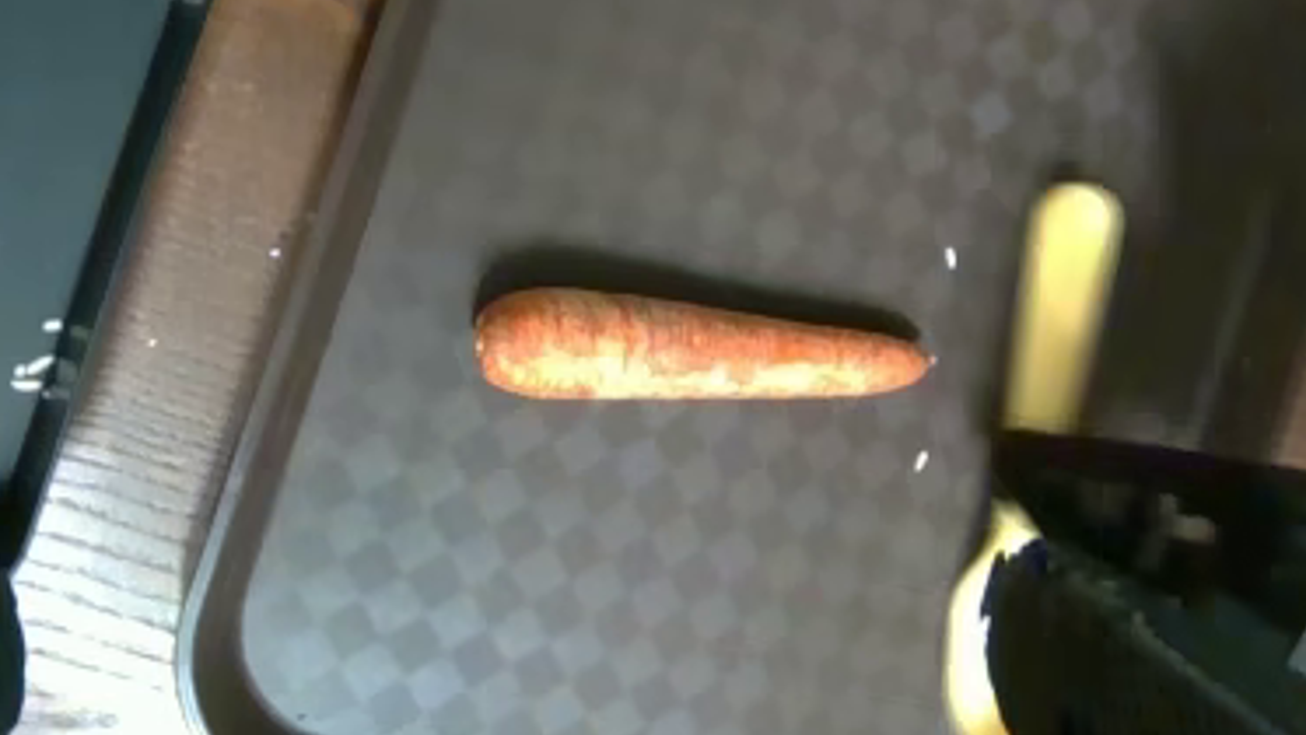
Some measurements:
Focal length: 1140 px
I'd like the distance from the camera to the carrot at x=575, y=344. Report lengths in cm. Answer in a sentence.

The carrot at x=575, y=344 has a depth from the camera of 28.2 cm.

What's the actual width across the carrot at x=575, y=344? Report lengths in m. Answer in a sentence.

Width-wise, the carrot at x=575, y=344 comes in at 0.023 m.

